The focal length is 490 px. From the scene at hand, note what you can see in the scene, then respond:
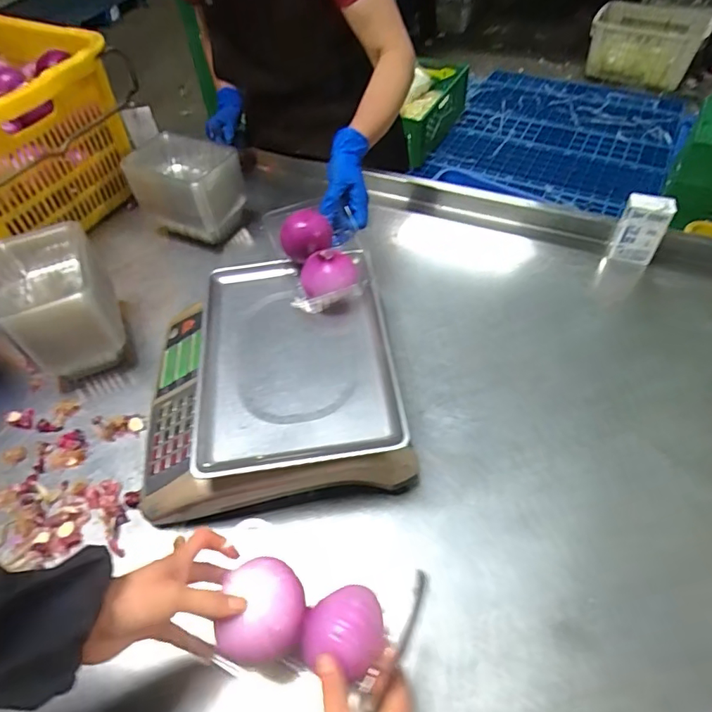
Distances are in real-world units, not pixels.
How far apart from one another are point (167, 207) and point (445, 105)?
5.119 ft

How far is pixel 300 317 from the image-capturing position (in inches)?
27.04

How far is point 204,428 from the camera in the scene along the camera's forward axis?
1.942 feet

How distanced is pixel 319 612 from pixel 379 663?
0.223ft

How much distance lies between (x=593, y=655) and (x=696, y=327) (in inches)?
20.78

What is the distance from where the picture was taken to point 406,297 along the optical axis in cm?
82.8

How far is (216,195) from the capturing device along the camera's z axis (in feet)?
2.90

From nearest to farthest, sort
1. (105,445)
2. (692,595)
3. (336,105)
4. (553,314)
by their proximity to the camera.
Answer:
(692,595)
(105,445)
(553,314)
(336,105)

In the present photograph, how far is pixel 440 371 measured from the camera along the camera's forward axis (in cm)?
73.2

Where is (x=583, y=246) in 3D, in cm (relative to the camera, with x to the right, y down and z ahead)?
(41.2, -19.8, 88.8)

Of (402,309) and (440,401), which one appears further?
(402,309)

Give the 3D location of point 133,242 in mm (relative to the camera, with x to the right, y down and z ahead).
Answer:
(-444, -227, 979)

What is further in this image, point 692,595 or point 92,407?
point 92,407

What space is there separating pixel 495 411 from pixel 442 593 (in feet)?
0.83

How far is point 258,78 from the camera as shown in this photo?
1013 mm

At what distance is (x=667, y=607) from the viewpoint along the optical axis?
0.53 m

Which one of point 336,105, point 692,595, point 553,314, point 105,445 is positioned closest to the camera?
point 692,595

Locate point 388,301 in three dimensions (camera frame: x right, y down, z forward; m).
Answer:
(0.052, -0.089, 0.801)

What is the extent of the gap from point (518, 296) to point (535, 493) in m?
0.35

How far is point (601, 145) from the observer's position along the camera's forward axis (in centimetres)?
201.6

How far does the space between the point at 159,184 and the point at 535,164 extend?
5.472 feet

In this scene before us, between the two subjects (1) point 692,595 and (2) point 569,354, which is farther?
(2) point 569,354

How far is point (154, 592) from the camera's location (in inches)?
15.45
